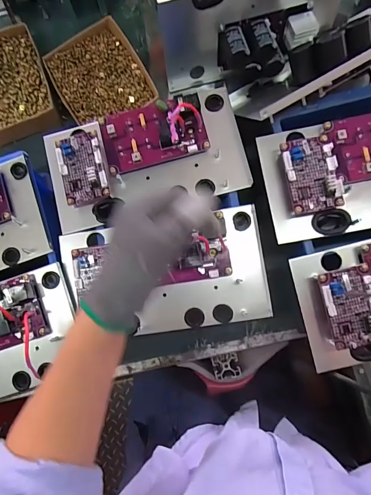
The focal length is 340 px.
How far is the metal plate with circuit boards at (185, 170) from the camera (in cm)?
45.1
